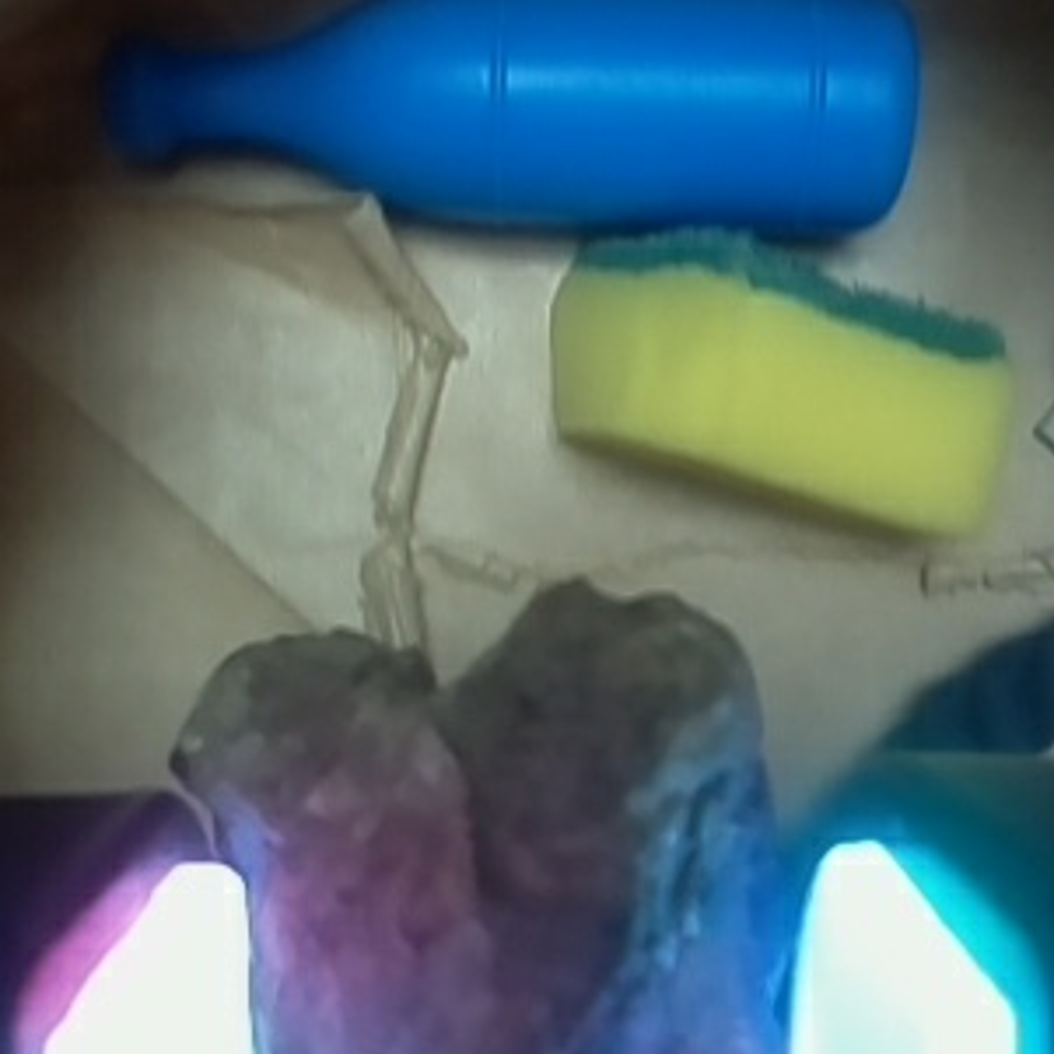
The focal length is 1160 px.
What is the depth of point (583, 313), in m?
0.17
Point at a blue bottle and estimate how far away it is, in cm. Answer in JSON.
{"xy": [569, 103], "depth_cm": 15.6}
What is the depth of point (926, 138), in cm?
17.6
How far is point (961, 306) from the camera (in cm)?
17.7
